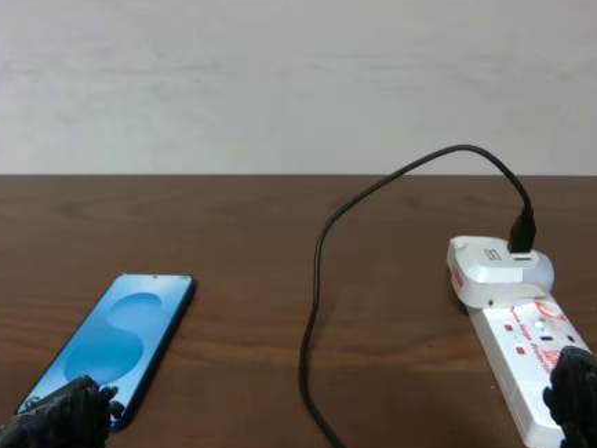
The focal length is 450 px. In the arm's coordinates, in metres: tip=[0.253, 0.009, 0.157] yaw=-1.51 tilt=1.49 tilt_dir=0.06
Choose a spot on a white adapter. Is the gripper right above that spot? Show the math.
White adapter: pixel (502, 279)
Going straight down, the gripper lands: below the image
Offset right in the image ≈ 0.139 m
Offset up in the image ≈ 0.202 m
Image right, in the arm's axes = (cos(yaw), sin(yaw)) = (cos(-1.51), sin(-1.51)) = (0.061, -0.998)
Image up, in the arm's axes = (-sin(yaw), cos(yaw)) = (0.998, 0.061)
Move = offset right × image right + offset up × image up = 0.139 × (0.061, -0.998) + 0.202 × (0.998, 0.061) = (0.210, -0.126) m
New position = tip + move = (0.253, 0.009) + (0.210, -0.126) = (0.463, -0.117) m
Length of the move = √(0.210² + (-0.126)²) = 0.245 m
Lined up (within 0.02 m)? 0.245 ≥ 0.02, so no
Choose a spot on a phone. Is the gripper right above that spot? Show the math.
Phone: pixel (113, 350)
Going straight down, the gripper lands: below the image
Offset right in the image ≈ -0.143 m
Offset up in the image ≈ 0.180 m
Image right, in the arm's axes = (cos(yaw), sin(yaw)) = (cos(-1.51), sin(-1.51)) = (0.061, -0.998)
Image up, in the arm's axes = (-sin(yaw), cos(yaw)) = (0.998, 0.061)
Move = offset right × image right + offset up × image up = -0.143 × (0.061, -0.998) + 0.180 × (0.998, 0.061) = (0.171, 0.154) m
New position = tip + move = (0.253, 0.009) + (0.171, 0.154) = (0.424, 0.163) m
Length of the move = √(0.171² + 0.154²) = 0.230 m
Lined up (within 0.02 m)? 0.230 ≥ 0.02, so no
